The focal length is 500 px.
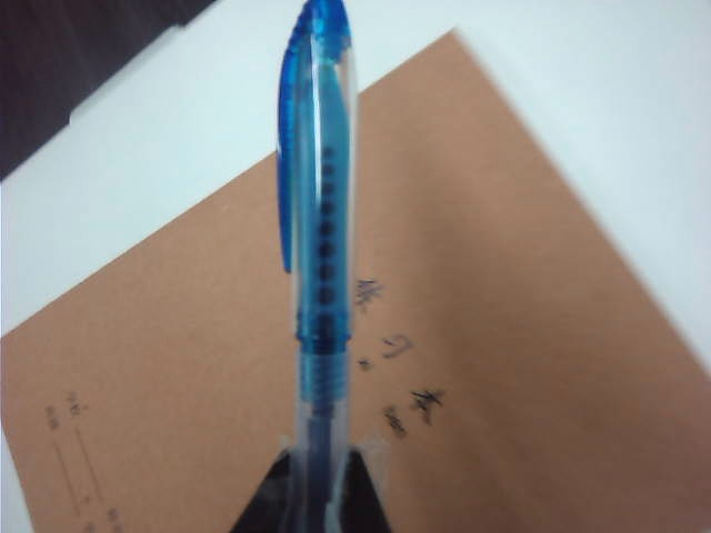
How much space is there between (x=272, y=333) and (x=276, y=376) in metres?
0.016

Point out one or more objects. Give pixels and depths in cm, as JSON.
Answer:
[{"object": "pen", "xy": [317, 255], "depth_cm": 9.4}]

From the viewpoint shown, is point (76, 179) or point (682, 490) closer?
point (682, 490)

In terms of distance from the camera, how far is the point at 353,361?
185 mm

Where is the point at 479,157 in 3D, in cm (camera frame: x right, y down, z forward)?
(4.3, -4.0, 18.6)

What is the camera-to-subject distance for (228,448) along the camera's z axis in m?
0.191

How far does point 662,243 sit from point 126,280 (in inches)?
8.14

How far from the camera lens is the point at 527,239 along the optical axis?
0.577ft

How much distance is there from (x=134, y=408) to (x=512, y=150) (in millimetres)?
178

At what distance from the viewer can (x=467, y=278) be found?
0.179 metres

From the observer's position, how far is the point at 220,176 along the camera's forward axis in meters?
0.219

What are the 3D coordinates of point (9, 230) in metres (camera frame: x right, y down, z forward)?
(-0.173, -0.017, 0.248)

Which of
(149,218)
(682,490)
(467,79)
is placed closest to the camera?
(682,490)

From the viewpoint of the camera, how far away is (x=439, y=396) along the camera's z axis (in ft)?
0.573

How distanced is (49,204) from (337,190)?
0.681ft

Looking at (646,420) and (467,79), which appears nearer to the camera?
(646,420)

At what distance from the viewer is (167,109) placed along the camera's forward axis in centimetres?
23.3

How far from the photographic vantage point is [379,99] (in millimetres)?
202
